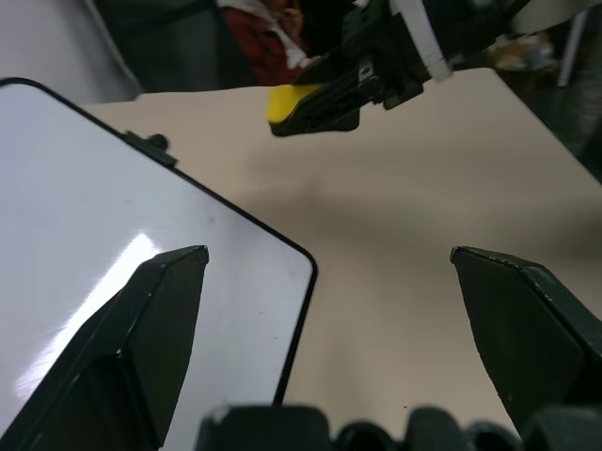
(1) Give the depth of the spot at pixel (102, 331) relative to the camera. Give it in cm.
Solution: 6 cm
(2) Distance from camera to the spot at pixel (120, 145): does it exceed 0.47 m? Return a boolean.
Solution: False
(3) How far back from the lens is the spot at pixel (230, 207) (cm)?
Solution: 24 cm
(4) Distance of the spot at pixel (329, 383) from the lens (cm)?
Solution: 19 cm
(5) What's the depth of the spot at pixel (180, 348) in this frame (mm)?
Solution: 81 mm
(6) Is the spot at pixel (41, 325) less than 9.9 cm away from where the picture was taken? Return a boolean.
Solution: False
